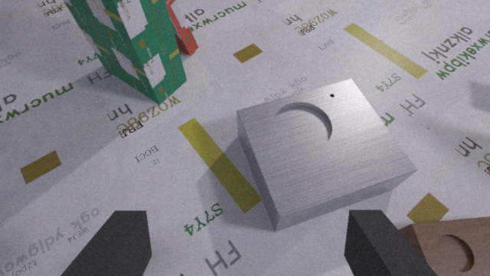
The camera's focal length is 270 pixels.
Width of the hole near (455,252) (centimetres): 2.3
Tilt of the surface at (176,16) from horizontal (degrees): 90
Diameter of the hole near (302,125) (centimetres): 4.5
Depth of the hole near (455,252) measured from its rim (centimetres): 0.3
